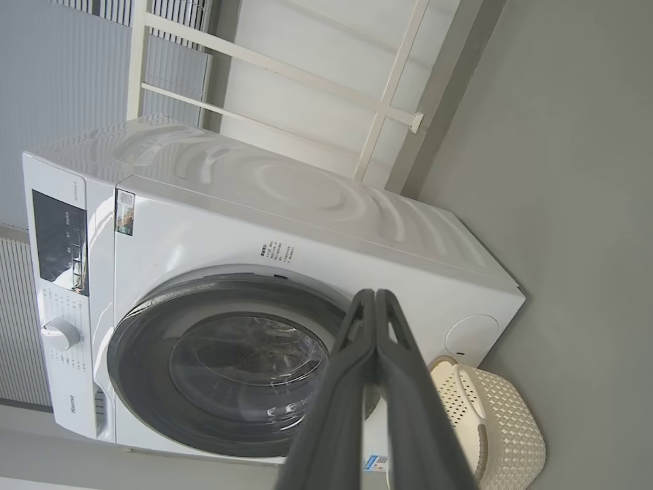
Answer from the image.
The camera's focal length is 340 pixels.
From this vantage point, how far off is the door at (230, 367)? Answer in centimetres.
64.8 cm
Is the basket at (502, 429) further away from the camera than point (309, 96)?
No
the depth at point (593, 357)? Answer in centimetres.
42.6 cm
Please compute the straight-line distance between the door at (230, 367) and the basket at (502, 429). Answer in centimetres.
47.4 cm
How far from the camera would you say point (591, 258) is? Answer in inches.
18.3 in
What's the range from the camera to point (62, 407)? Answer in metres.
0.631 m
